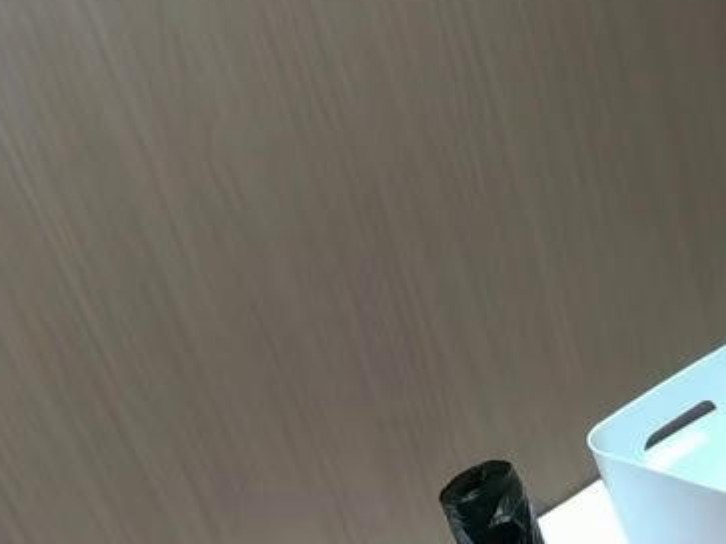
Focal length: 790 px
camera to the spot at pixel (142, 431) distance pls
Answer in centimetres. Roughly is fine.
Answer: Approx. 51 cm
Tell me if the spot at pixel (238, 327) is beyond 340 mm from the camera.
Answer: Yep
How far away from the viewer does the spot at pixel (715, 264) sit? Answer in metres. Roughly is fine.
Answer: Approx. 0.71 m
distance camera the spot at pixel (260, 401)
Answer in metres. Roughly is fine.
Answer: Approx. 0.54 m
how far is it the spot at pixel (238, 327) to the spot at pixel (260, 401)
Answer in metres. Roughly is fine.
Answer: Approx. 0.05 m
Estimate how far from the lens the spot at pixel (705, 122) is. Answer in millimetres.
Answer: Approx. 695 mm
